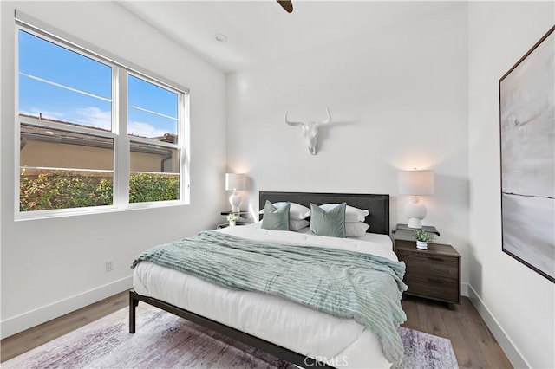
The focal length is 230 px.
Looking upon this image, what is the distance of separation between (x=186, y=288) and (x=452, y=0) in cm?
392

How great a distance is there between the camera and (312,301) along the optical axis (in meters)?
1.22

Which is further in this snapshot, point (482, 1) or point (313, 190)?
point (313, 190)

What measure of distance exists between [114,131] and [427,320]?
3878 mm

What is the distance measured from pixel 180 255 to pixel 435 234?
269 centimetres

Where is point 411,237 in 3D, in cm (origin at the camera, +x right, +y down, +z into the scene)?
(163, 65, 284)

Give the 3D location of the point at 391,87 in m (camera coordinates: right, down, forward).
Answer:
(1.48, -1.26, 3.03)

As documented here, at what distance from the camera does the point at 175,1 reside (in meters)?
2.60

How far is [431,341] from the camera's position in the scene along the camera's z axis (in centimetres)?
184

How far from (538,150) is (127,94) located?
3807 mm

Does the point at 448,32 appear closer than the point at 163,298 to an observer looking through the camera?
No

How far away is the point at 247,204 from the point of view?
409cm

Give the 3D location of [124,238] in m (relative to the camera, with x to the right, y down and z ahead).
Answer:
(-1.81, 0.64, 2.76)

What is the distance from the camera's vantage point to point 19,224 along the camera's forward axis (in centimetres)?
198

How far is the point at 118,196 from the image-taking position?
2.78 metres

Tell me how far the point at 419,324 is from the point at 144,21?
4527 millimetres

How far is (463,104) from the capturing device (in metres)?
2.67

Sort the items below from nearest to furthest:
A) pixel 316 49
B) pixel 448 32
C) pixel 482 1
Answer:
pixel 482 1 < pixel 448 32 < pixel 316 49

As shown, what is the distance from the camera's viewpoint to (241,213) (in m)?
4.07

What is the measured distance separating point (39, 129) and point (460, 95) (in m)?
4.40

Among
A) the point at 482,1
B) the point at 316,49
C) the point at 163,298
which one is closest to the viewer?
the point at 163,298

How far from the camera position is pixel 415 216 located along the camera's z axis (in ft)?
8.71

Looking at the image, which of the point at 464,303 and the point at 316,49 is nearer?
the point at 464,303
